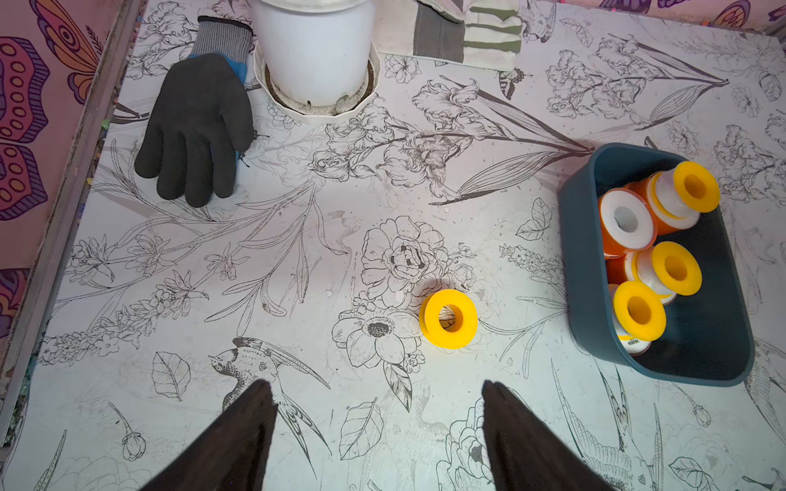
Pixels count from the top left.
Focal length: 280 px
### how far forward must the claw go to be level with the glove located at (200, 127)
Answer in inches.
10.9 inches

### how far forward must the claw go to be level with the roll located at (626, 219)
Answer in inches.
9.3 inches

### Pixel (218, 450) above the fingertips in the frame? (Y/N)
N

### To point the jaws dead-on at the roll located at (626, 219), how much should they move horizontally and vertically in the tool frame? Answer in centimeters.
right by 29.0 centimeters; down by 3.7 centimeters

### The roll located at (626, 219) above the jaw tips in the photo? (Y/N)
Y

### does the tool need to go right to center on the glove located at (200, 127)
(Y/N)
N

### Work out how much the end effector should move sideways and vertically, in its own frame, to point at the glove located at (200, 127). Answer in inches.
left by 8.1 inches; up by 2.1 inches

